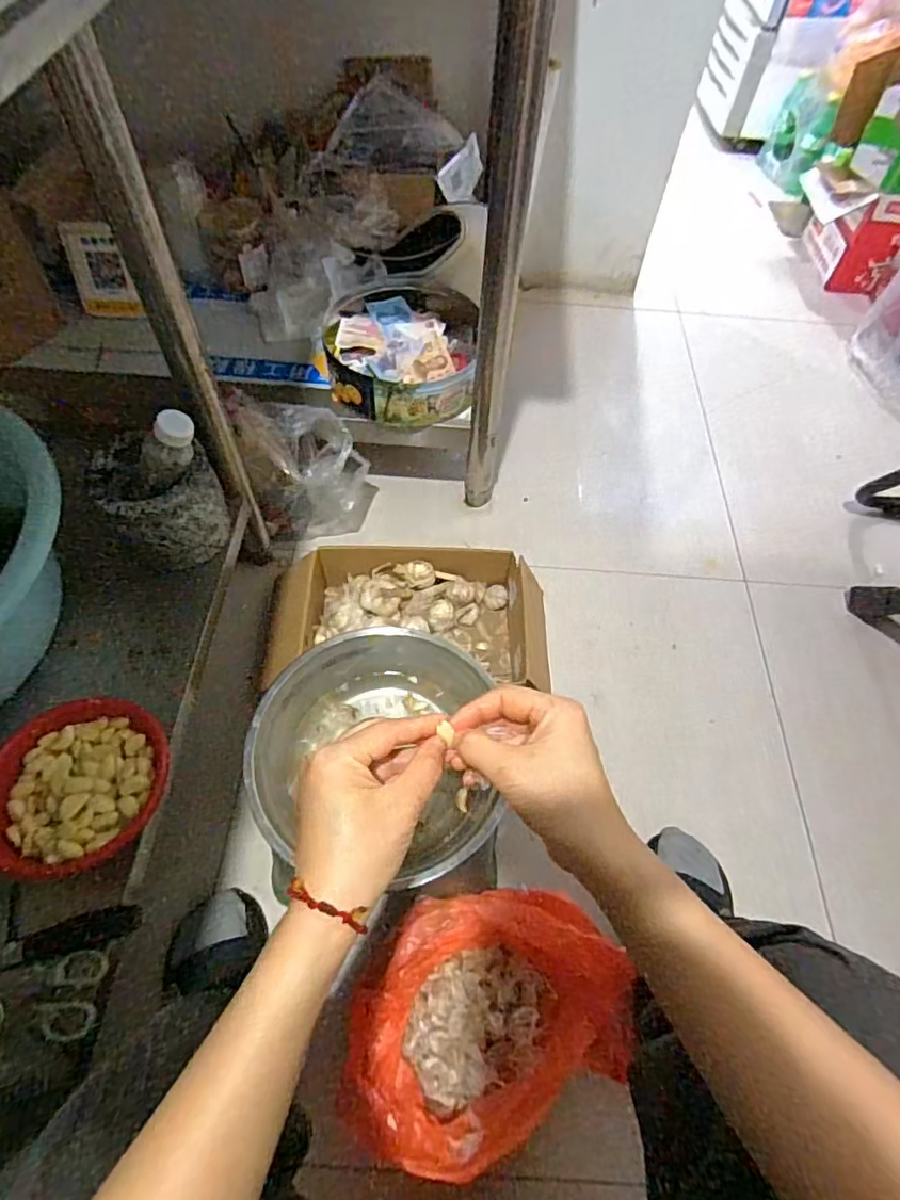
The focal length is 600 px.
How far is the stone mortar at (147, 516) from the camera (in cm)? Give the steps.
Edges: (88, 497), (224, 497)
True span ≈ 17.3 cm
Span in the image = 224 − 88 = 136 px
Distance = focal length × true span / span in the image = 600 × 17.3 / 136 = 76.3 cm
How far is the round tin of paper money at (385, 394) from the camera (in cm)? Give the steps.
Edges: (324, 352), (476, 352)
True span ≈ 24.9 cm
Span in the image = 476 − 324 = 152 px
Distance = focal length × true span / span in the image = 600 × 24.9 / 152 = 98.3 cm
